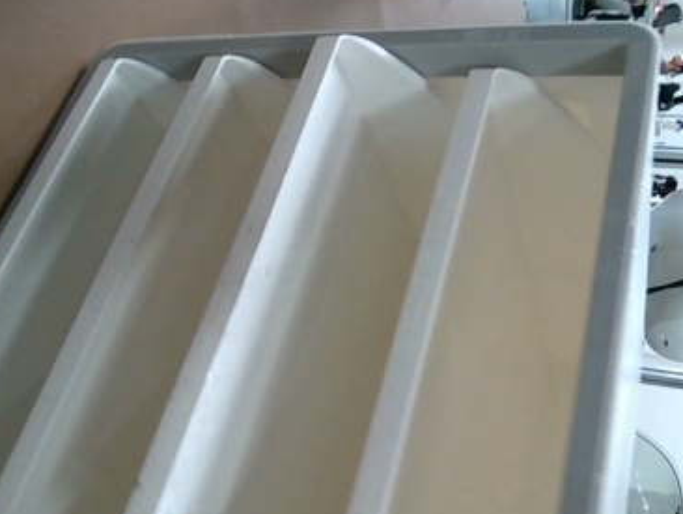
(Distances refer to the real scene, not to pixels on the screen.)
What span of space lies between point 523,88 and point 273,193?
0.12m

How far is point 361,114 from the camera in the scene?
0.34m

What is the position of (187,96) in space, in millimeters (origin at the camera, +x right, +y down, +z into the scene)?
(-72, -76, 348)

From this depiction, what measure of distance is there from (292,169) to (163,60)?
131mm

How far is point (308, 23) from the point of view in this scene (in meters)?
0.63

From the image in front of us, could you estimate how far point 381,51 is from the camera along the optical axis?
1.055 feet

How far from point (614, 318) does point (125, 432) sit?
0.630 feet

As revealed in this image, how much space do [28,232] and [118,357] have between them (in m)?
0.09

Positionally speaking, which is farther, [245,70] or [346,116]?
[245,70]

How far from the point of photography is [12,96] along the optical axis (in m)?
0.35

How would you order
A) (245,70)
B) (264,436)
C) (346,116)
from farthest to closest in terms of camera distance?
(245,70)
(346,116)
(264,436)

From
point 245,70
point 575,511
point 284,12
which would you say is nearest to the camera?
point 575,511

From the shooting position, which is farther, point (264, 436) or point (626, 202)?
point (264, 436)

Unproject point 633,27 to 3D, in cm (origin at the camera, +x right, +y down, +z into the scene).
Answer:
(11.7, -9.2, 28.7)

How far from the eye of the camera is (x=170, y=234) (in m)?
0.32

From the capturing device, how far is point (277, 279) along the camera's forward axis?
287 mm

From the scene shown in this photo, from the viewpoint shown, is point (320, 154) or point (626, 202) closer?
point (626, 202)

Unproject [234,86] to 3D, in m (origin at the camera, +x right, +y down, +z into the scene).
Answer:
(-0.052, -0.082, 0.357)

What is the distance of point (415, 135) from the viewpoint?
1.132ft

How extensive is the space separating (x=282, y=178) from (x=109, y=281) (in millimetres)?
84

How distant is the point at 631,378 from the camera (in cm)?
25.1

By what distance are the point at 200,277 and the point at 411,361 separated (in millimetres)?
122

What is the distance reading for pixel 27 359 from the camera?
1.106 ft
